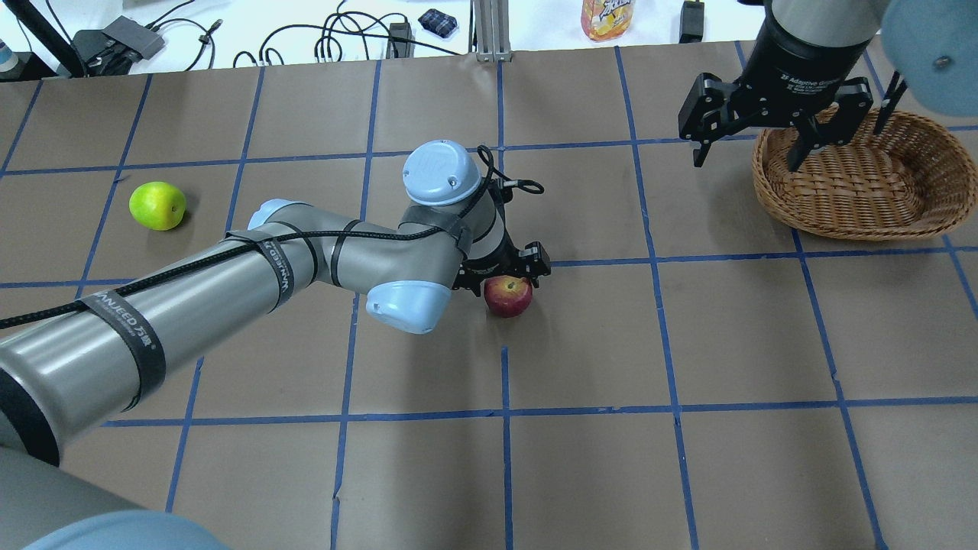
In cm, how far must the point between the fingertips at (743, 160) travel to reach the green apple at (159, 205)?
88.7
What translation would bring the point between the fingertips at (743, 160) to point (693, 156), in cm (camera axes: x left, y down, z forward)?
5.4, -0.3, -0.5
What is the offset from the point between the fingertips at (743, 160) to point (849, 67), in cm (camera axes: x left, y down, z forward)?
-0.7, -3.7, -15.1
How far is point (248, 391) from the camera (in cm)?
82.0
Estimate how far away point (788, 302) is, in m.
0.83
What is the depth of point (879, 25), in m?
0.28
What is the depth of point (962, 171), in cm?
84.1
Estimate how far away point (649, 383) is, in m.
0.79
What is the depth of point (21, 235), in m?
0.96
